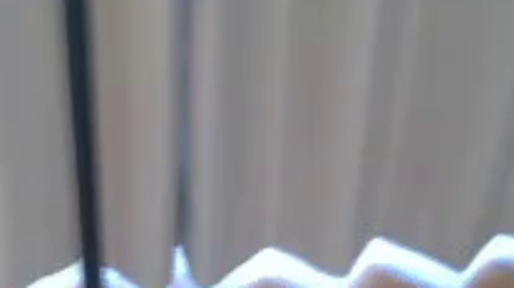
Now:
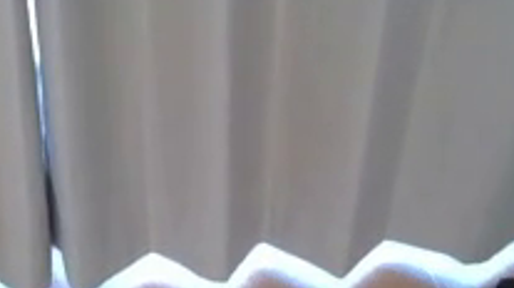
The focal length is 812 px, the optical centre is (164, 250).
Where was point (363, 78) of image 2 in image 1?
[501, 72]
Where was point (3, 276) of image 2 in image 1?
[131, 272]
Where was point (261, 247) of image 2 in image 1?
[376, 241]
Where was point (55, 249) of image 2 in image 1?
[179, 245]
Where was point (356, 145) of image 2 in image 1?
[486, 139]
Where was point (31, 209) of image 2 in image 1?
[166, 208]
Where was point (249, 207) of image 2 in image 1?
[373, 201]
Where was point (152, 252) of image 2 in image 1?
[269, 247]
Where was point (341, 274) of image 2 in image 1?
[460, 267]
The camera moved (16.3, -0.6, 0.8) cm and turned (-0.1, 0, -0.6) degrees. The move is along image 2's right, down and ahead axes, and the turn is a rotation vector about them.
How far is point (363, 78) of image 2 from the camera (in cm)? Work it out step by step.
In image 1: (501, 72)
Lens distortion: small
With the camera's turn undone = (501, 72) rotated by (0.1, 0, 0.6) degrees = (503, 74)
Disparity in x = 503 − 363 = 140 px
Pixels from centre = 503 − 164 = 339 px
Depth = (focal length × move right − pixels from centre × move ahead) / disparity = (812 × 16.3 − 339 × 0.8) / 140 = (13235.6 − 271.2) / 140 = 12964.4 / 140 = 92.6 cm
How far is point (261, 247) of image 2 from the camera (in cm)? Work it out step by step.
In image 1: (376, 241)
Lens distortion: small
With the camera's turn undone = (376, 241) rotated by (0.1, 0, 0.6) degrees = (376, 242)
Disparity in x = 376 − 261 = 115 px
Pixels from centre = 376 − 164 = 212 px
Depth = (focal length × move right − pixels from centre × move ahead) / disparity = (812 × 16.3 − 212 × 0.8) / 115 = (13235.6 − 169.6) / 115 = 13066 / 115 = 113.6 cm
